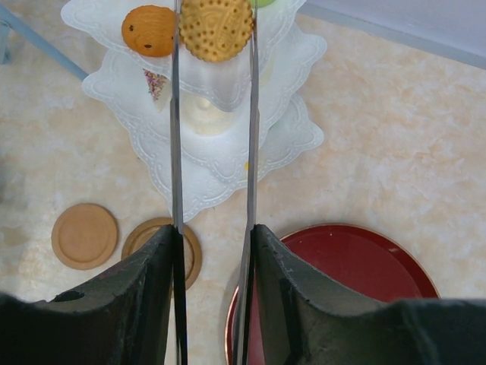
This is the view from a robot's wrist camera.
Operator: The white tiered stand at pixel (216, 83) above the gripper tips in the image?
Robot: Yes.
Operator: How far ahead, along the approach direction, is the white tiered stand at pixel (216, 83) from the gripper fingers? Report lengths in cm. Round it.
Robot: Looks like 12cm.
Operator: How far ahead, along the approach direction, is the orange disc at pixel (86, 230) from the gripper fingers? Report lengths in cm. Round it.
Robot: Looks like 16cm.
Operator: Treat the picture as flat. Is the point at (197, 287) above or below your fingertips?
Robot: In the picture, the point at (197, 287) is below the fingertips.
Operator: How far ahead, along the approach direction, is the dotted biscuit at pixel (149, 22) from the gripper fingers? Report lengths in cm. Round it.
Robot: Looks like 16cm.
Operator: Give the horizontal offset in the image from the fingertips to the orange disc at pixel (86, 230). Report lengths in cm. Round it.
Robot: 19cm left to line up with the orange disc at pixel (86, 230).
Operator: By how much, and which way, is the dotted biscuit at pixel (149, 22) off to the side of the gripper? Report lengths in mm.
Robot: 49mm left, roughly.
